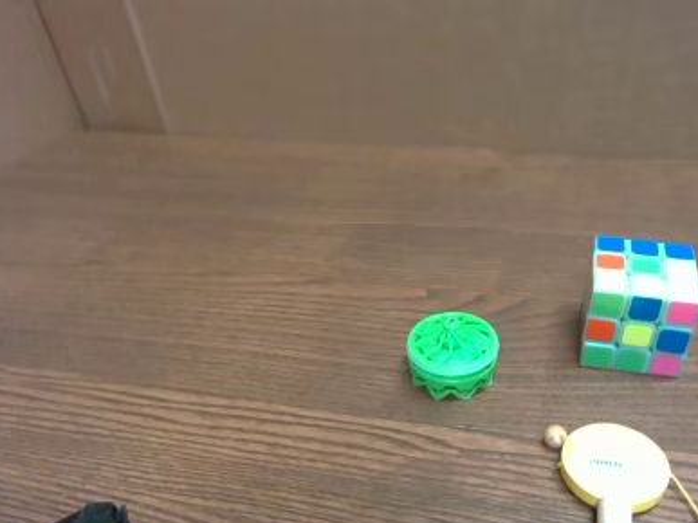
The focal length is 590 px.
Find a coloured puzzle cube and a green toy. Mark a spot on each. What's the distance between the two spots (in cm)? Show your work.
Coloured puzzle cube: at (644, 296), depth ≈ 30.5 cm
Green toy: at (453, 341), depth ≈ 33.2 cm
Gap across the image ≈ 10.1 cm
Depth gap = 33.2 - 30.5 = 2.7 cm
Straight-line distance = sqrt(gap across the image^2 + depth gap^2) = sqrt(10.1^2 + 2.7^2) = 10.5 cm
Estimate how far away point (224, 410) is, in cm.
32.9
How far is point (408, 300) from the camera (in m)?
0.403
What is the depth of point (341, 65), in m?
0.580
